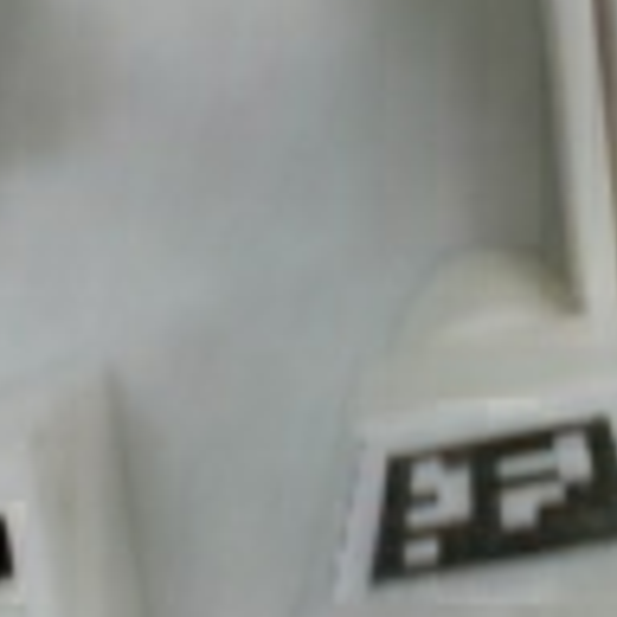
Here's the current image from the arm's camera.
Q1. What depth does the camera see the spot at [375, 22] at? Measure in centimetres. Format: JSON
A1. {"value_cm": 13.5}

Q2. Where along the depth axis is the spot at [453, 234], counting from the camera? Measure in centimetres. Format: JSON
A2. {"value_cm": 13.6}

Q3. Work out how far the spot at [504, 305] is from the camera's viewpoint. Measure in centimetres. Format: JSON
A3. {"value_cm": 11.8}

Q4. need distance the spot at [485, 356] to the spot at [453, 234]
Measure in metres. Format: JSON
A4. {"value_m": 0.032}

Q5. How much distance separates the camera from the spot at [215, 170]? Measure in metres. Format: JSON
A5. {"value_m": 0.140}

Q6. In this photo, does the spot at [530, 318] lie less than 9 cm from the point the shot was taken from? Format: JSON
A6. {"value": false}

